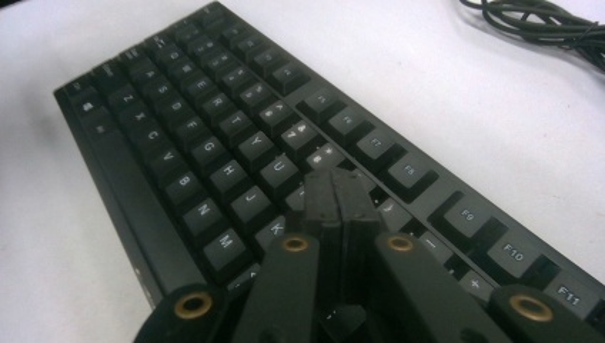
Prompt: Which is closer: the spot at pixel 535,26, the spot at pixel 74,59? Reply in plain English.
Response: The spot at pixel 535,26 and the spot at pixel 74,59 differ in depth, and the closer of them is the spot at pixel 535,26.

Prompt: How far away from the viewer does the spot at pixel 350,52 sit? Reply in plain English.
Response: From where the picture was taken, the spot at pixel 350,52 is about 210 mm away.

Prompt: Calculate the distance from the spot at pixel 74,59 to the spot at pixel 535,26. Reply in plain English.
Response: As the crow flies, the spot at pixel 74,59 to the spot at pixel 535,26 is 323 mm.

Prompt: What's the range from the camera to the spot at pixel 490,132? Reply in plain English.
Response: The spot at pixel 490,132 sits 164 mm from the camera.

